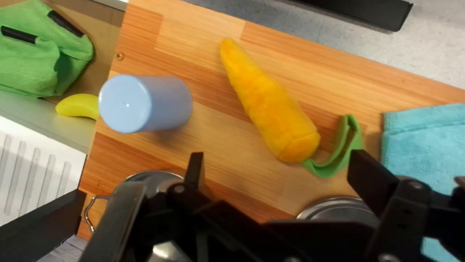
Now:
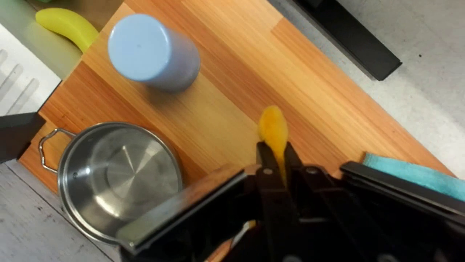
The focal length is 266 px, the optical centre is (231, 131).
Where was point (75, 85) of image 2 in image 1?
[98, 154]
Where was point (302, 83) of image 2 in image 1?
[289, 72]
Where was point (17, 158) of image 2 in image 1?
[75, 234]
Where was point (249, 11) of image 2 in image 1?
[215, 29]
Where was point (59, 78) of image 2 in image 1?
[84, 154]
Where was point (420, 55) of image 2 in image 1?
out of view
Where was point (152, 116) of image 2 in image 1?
[168, 157]
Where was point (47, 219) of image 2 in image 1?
out of view
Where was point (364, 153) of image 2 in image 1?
[382, 114]
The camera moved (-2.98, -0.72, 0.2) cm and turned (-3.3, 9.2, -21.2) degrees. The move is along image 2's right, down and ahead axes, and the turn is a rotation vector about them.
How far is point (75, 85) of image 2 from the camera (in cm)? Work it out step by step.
In image 1: (98, 154)
Lens distortion: small
Corrected for the turn = (98, 154) rotated by (3.3, -9.2, 21.2) degrees = (44, 77)
Disparity in x = 44 - 75 = -31 px
Pixels from centre = 44 - 231 = -187 px
Depth = (focal length * move right - pixels from centre * move ahead) / disparity = (266 * (-2.98) - (-187) * 0.2) / (-31) = (-792.68 - (-37.4)) / (-31) = -755.28 / (-31) = 24.4 cm
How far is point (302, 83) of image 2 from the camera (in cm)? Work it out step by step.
In image 1: (289, 72)
Lens distortion: small
Corrected for the turn = (289, 72) rotated by (3.3, -9.2, 21.2) degrees = (267, 75)
Disparity in x = 267 - 302 = -35 px
Pixels from centre = 267 - 231 = 36 px
Depth = (focal length * move right - pixels from centre * move ahead) / disparity = (266 * (-2.98) - 36 * 0.2) / (-35) = (-792.68 - 7.2) / (-35) = -799.88 / (-35) = 22.9 cm
